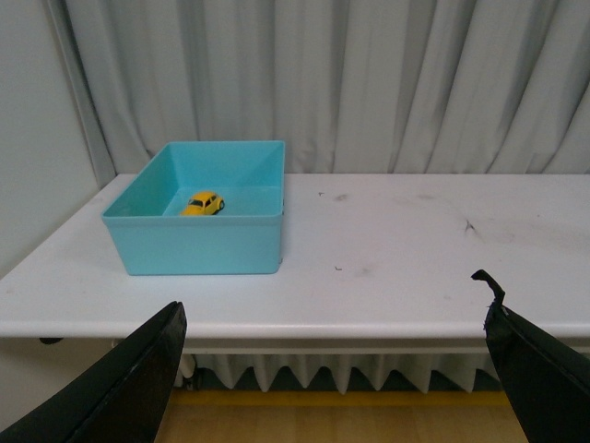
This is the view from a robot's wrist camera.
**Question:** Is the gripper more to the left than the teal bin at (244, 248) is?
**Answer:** No.

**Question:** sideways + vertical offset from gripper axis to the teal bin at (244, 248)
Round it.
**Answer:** Aligning the claw with the teal bin at (244, 248) in the end effector's frame takes 0.07 m left and 0.20 m down.

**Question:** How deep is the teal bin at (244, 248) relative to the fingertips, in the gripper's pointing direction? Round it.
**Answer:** The forward offset of the teal bin at (244, 248) from the gripper's fingertips along the approach axis is 0.33 m.

